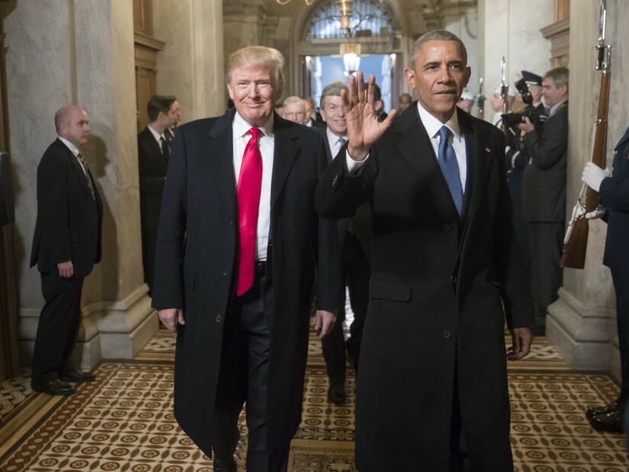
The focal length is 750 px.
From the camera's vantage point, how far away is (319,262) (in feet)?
10.7

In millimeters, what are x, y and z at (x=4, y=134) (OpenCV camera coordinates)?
(-2202, -719, 5421)

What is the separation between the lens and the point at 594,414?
4.34 meters

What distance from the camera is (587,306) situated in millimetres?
5276

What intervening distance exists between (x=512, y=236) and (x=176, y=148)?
1.41 m

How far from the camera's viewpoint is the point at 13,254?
18.0ft

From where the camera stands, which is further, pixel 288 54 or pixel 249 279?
pixel 288 54

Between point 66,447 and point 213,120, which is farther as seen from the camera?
point 66,447

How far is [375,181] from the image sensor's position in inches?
103

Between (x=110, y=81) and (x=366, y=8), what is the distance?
14010mm

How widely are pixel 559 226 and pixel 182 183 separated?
390 cm

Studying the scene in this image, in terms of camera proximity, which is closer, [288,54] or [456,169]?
[456,169]

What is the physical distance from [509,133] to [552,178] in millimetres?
1424

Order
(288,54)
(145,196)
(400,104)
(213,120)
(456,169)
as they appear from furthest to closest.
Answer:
(288,54) → (400,104) → (145,196) → (213,120) → (456,169)

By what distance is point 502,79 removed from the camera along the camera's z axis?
761cm

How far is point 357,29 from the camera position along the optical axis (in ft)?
61.4

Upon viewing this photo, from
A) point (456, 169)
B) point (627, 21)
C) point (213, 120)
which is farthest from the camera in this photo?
point (627, 21)

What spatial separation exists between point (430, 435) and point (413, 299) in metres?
0.47

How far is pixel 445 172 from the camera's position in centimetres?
261

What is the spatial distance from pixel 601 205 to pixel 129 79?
3.71 metres

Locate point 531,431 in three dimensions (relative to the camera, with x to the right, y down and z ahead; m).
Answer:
(1.24, 1.12, 4.26)

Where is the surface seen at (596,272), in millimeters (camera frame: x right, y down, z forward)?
(2001, 262, 5266)

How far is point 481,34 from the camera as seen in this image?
10.5 m
